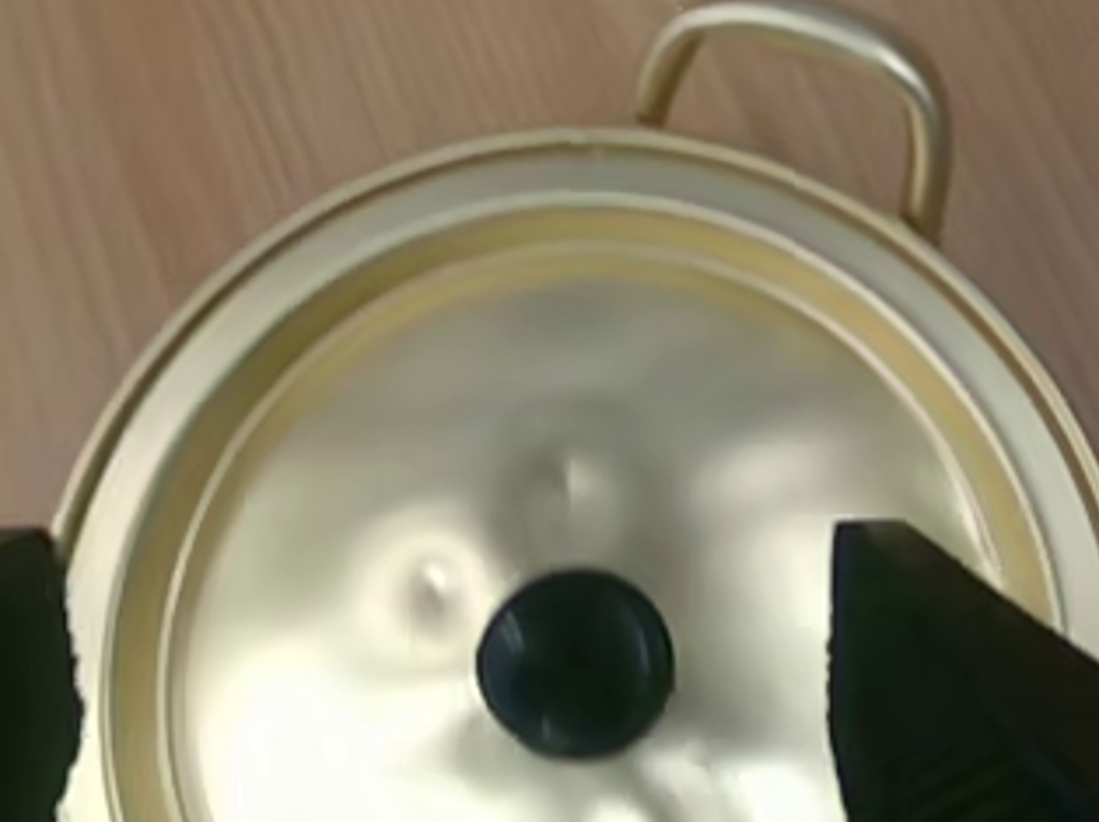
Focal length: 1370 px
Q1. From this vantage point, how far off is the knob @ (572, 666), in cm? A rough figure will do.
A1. 18 cm

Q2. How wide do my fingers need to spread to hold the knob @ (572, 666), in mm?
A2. 26 mm

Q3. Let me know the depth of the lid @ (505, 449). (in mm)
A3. 221 mm

